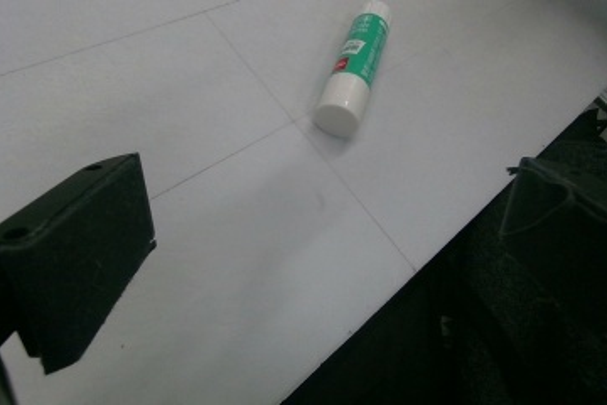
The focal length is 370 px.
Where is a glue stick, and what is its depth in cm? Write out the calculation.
Position in the image: (339, 108)
Edges: (338, 60), (373, 75)
Size in pixels = sqrt((373 - 338)**2 + (75 - 60)**2) = 38 px
Actual size ~ 2.2 cm
Distance = focal length * actual size / size in pixels = 370 * 2.2 / 38 = 21.4 cm
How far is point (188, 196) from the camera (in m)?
0.18
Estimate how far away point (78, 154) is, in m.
0.17
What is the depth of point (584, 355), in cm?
18.7
